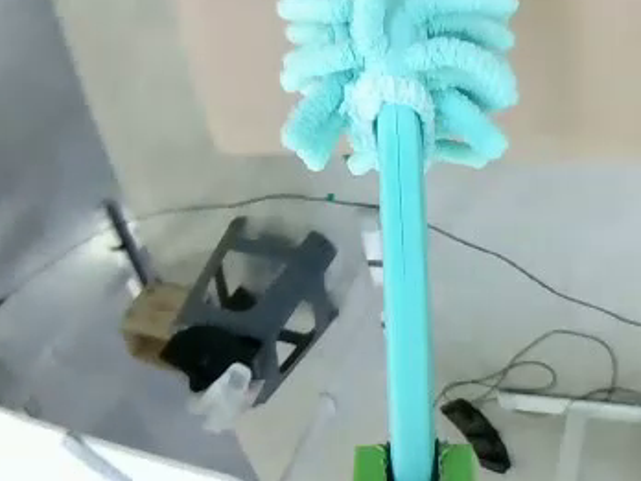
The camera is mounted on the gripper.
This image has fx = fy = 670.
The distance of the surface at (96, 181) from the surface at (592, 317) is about 1.58 metres.
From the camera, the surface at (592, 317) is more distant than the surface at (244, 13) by 1.10 metres.
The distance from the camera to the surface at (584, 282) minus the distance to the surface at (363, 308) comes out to -0.40 metres.
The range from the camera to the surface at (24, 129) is 2.12 metres.
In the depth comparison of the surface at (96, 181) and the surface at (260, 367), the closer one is the surface at (260, 367).
